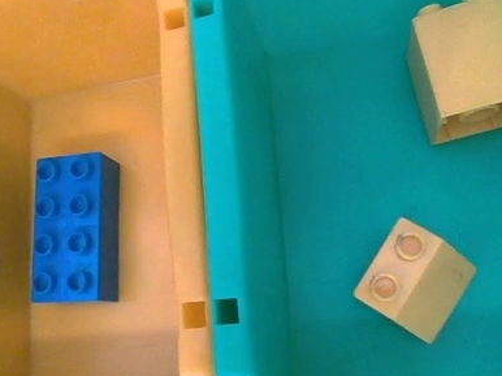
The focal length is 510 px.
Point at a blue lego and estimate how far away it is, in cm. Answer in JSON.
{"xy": [76, 188], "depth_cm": 21.8}
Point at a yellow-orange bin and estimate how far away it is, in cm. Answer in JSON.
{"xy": [9, 68], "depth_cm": 21.9}
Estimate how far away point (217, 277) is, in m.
0.136
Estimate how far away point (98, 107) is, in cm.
24.3
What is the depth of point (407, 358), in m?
0.191
